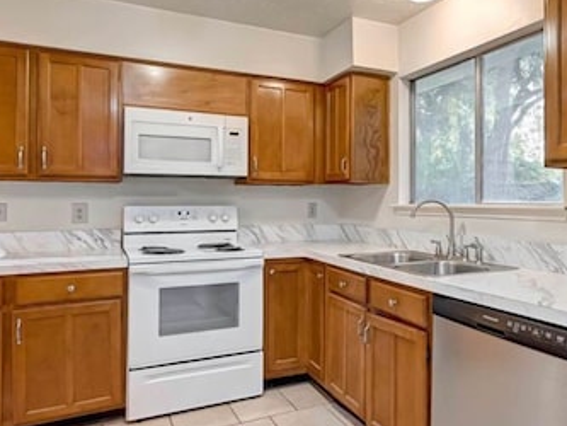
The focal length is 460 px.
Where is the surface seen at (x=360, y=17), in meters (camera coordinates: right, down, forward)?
(0.52, -1.30, 3.06)

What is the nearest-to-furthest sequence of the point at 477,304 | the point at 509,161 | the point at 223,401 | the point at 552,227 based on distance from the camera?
1. the point at 477,304
2. the point at 552,227
3. the point at 509,161
4. the point at 223,401

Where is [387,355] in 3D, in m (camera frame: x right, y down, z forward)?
(0.50, 0.68, 2.17)

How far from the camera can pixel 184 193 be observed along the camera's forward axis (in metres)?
3.42

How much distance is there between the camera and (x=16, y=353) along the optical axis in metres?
2.47

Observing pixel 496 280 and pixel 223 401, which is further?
pixel 223 401

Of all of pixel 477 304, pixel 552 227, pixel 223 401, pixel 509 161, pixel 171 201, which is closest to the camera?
pixel 477 304

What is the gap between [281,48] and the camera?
3382 millimetres

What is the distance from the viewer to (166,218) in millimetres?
3226

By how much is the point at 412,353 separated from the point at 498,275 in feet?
1.65

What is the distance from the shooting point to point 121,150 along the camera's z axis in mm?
2975

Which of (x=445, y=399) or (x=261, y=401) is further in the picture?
(x=261, y=401)

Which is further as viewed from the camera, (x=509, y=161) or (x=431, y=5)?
(x=431, y=5)

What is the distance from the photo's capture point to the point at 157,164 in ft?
9.89

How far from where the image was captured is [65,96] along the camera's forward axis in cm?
288

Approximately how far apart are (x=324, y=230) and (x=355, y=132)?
3.11 ft

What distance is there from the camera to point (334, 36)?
10.8 feet

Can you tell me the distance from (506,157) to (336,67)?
55.2 inches

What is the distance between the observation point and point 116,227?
3.23 metres

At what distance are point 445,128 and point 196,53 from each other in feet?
5.61

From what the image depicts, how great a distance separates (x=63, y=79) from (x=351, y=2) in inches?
70.1

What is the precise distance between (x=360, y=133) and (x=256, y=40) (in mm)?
991

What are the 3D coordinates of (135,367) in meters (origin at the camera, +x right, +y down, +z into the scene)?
(-0.80, 0.85, 2.65)
